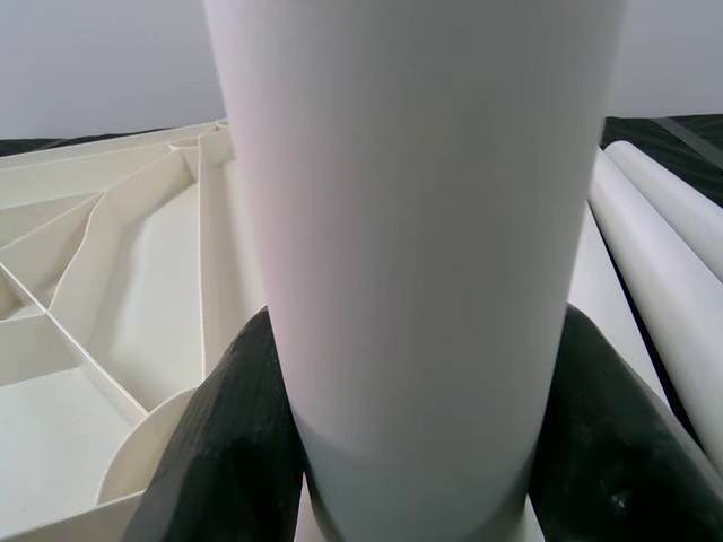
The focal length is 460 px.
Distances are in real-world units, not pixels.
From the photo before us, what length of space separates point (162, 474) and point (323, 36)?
2.17 inches

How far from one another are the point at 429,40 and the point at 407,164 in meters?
0.01

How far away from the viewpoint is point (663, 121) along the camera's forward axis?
47.4 centimetres

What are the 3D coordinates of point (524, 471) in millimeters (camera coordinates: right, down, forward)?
(23, 29, 64)

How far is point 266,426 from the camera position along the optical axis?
0.06 m

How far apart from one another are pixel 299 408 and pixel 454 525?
0.03m

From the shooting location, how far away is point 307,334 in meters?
0.06

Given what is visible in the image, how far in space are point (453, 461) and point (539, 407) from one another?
0.045 feet

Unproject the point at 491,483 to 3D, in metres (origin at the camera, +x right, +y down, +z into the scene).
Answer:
(0.018, 0.030, 0.062)

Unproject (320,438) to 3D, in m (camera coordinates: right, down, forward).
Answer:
(-0.006, 0.023, 0.062)

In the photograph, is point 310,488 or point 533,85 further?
point 310,488

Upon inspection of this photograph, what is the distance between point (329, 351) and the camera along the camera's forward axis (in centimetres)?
5.5

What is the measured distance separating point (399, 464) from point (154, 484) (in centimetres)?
3.1

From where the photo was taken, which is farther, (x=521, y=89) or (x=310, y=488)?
(x=310, y=488)

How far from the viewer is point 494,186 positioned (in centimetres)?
5.4

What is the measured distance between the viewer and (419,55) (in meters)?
0.05

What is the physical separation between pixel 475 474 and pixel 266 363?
0.03 m

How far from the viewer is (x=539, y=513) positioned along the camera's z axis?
0.205ft

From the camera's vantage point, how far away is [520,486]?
65 millimetres

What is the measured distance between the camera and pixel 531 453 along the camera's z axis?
0.06m
